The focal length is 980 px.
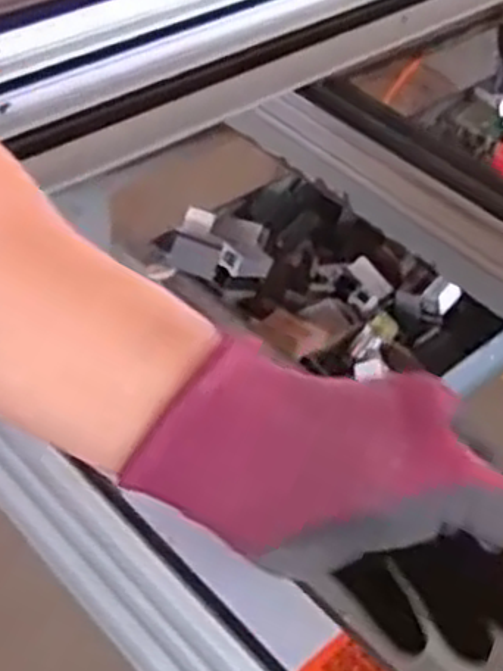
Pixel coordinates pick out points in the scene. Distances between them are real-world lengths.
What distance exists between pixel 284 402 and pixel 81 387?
7.2 centimetres

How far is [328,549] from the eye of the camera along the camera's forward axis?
36.6 centimetres

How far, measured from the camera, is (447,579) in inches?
17.29

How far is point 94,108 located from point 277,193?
0.45m

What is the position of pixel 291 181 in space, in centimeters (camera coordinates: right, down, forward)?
(5.5, -20.8, 130.9)

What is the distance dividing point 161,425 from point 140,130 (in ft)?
2.15

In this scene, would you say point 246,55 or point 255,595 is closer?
point 255,595

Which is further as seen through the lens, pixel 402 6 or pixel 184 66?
pixel 402 6

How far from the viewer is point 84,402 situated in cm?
35.7

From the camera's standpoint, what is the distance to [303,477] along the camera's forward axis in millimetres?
346

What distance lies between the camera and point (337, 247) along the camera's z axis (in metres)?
1.30

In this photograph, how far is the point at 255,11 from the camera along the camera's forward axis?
0.95 meters

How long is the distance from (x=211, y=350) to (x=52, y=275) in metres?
0.06

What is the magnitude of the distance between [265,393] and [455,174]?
0.63 metres

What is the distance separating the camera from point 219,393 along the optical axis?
1.139 ft

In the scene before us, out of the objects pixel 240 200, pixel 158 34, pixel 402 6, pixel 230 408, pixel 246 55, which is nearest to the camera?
pixel 230 408

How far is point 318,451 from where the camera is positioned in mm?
343

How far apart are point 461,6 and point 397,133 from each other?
32.8 cm

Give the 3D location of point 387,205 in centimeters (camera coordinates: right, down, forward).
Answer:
(13.9, -13.4, 98.7)

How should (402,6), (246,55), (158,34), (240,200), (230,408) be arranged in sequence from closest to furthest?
(230,408) → (158,34) → (246,55) → (402,6) → (240,200)

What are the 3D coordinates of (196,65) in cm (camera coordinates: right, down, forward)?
(-5.5, -26.9, 95.9)

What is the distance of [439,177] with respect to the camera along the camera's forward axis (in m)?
0.93
